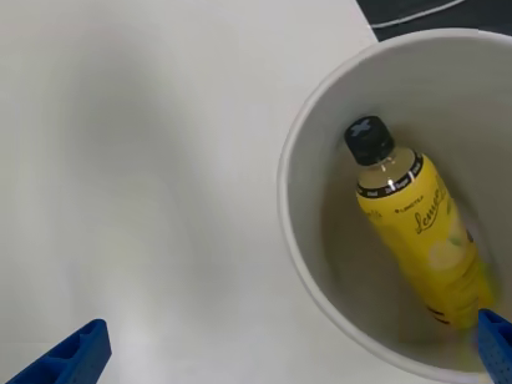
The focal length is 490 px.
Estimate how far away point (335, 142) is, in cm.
35.6
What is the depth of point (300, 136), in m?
0.30
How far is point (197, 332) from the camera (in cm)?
48.7
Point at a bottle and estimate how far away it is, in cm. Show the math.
Location: (404, 198)
Endpoints: (385, 242), (453, 198)
Apparent size = √((453 - 385)² + (242 - 198)²) = 81 px
Real size ≈ 6.2 cm
Depth = focal length × real size / apparent size = 490 × 6.2 / 81 = 37.5 cm
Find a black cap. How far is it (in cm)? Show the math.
Location: (368, 140)
Endpoints: (358, 119), (381, 161)
Apparent size = √((381 - 358)² + (161 - 119)²) = 48 px
Real size ≈ 3.4 cm
Depth = focal length × real size / apparent size = 490 × 3.4 / 48 = 34.7 cm
